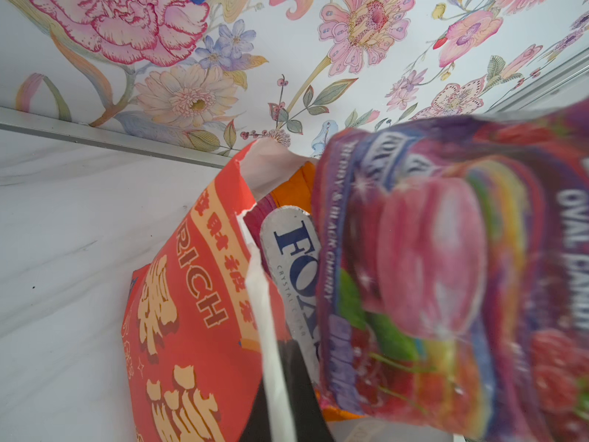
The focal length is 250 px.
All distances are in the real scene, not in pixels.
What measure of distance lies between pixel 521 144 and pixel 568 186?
18 mm

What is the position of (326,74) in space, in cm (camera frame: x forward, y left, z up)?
(41.1, -5.2, 22.8)

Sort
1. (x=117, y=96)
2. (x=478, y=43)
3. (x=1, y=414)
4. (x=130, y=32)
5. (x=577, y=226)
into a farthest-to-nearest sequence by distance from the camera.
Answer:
1. (x=478, y=43)
2. (x=117, y=96)
3. (x=130, y=32)
4. (x=1, y=414)
5. (x=577, y=226)

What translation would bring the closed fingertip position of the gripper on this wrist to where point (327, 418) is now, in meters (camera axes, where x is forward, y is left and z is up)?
(0.044, -0.022, -0.052)

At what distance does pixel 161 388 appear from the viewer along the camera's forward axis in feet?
0.50

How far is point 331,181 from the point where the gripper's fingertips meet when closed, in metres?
0.07

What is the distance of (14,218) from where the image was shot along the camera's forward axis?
23.9 cm

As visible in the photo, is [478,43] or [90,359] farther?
[478,43]

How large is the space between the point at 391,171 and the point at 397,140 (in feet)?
0.04

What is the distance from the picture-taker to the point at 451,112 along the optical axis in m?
0.62

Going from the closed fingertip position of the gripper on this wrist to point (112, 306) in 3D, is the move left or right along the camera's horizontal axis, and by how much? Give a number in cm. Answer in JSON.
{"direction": "left", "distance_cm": 19.4}

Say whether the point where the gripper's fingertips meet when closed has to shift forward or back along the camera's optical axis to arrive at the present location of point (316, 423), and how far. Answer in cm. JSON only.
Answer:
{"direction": "back", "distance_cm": 3.4}

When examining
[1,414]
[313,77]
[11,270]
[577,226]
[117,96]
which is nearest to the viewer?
[577,226]

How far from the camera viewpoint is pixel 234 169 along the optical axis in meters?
0.11

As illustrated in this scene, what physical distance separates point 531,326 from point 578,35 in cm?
73.9

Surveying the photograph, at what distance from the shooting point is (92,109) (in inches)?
12.71

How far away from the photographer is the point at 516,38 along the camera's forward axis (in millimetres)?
459

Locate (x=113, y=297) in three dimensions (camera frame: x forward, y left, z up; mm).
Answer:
(269, 201, -79)

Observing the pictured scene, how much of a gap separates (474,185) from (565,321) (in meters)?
0.04

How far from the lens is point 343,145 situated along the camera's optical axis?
3.90 inches

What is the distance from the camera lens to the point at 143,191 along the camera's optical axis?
13.25 inches

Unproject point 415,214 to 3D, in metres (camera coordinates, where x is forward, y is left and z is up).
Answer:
(0.080, -0.038, 0.002)

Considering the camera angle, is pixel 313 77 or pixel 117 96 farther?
pixel 313 77

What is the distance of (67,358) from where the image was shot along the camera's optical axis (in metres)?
0.23

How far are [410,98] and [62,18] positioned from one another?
56.7 centimetres

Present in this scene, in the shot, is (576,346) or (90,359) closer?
(576,346)

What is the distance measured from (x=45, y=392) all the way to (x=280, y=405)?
0.28m
